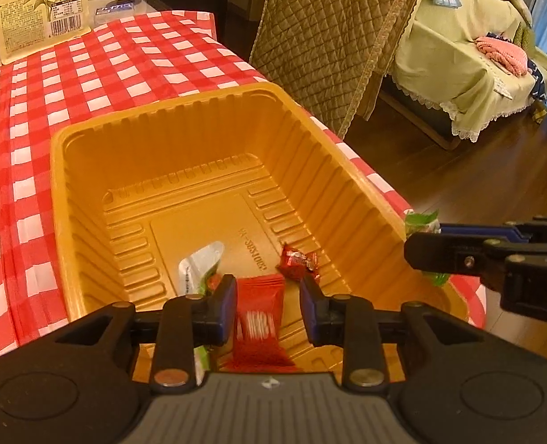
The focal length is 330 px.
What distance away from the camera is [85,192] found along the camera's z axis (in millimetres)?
235

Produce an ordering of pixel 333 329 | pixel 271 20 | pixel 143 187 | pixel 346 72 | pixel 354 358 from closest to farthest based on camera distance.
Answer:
pixel 354 358
pixel 333 329
pixel 143 187
pixel 346 72
pixel 271 20

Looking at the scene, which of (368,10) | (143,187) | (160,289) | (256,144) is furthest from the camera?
(368,10)

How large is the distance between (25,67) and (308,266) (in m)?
0.549

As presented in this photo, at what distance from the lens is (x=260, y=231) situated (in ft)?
0.918

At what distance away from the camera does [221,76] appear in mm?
433

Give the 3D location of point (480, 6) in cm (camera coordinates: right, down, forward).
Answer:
(168.3, -170.0, 186.3)

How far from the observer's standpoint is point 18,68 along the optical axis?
397mm

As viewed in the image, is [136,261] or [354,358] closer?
[354,358]

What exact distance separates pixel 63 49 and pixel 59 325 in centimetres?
50.2

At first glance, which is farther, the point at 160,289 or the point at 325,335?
the point at 160,289

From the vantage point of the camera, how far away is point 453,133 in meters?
1.573

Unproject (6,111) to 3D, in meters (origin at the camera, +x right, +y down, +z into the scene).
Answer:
(-0.365, -0.144, 0.327)

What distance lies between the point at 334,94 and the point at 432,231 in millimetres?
752

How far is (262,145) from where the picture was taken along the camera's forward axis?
32.4 centimetres

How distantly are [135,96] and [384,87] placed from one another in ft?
6.315

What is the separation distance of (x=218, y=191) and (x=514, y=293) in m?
0.253

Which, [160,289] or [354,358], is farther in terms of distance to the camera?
[160,289]

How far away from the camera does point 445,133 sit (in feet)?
5.645

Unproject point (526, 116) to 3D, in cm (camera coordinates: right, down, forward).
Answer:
(251.3, -99.6, 246.1)

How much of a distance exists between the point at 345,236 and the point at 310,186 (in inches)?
2.14

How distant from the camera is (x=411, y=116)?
1.830 meters

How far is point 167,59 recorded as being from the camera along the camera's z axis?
1.462 feet
